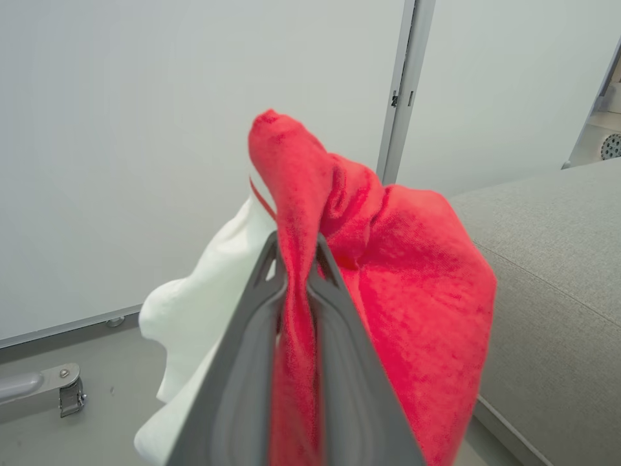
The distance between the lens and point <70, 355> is sixty-one centimetres.
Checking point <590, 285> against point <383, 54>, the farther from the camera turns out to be point <383, 54>.
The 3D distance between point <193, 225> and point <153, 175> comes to thirteen centimetres.
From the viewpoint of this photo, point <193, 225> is sixty-three centimetres away.
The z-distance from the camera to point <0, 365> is fifty-seven centimetres.
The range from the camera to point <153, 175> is fifty-four centimetres.
